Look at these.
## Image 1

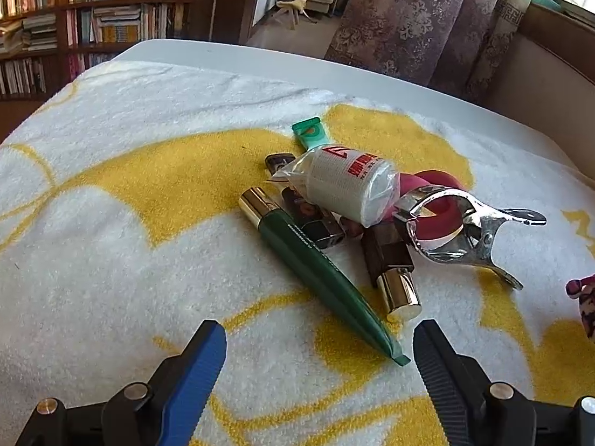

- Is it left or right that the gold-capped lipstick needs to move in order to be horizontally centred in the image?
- left
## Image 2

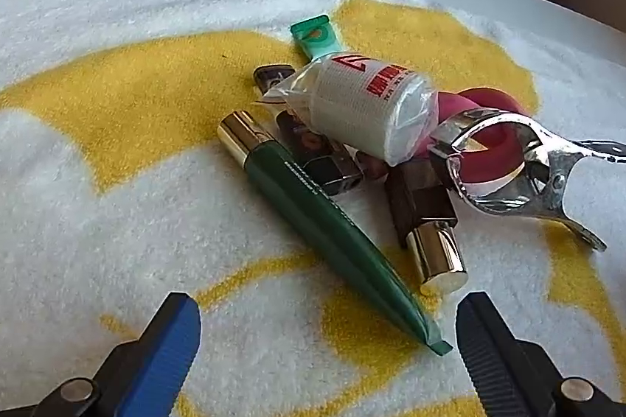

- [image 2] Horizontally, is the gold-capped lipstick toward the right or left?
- right
